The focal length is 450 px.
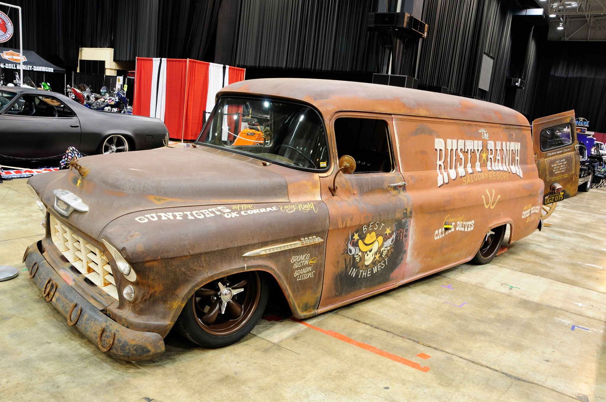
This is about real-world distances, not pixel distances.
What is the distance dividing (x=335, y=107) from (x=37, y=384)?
2703 mm

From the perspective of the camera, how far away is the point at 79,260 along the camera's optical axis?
3150 millimetres

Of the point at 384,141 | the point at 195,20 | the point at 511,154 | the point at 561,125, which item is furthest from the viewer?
the point at 195,20

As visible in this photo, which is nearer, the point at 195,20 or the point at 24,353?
the point at 24,353

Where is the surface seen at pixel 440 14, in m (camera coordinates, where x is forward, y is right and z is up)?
(17.03, 5.25, 7.14)

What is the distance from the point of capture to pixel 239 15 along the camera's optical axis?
1869 cm

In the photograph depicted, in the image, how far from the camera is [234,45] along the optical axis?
62.1 feet

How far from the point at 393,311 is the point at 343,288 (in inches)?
25.9

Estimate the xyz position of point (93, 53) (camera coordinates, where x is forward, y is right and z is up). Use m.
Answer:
(26.31, -12.34, 8.71)

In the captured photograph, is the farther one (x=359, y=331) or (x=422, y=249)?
(x=422, y=249)

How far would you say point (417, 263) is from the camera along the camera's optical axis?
438 centimetres

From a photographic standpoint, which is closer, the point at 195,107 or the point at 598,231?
the point at 598,231

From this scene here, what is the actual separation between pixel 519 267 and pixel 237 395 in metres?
4.64

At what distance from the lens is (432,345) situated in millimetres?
3484

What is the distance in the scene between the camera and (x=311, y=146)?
11.5 feet

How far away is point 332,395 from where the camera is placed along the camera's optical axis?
105 inches

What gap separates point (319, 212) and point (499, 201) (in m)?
2.94

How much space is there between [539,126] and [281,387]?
21.1 ft

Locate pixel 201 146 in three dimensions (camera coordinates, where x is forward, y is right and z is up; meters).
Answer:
(4.09, -0.94, 0.50)

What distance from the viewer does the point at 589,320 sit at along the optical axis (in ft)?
14.3

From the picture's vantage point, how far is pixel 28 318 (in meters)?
3.16

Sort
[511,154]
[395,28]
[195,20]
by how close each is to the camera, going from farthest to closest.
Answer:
[195,20]
[395,28]
[511,154]

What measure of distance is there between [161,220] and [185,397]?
1011mm
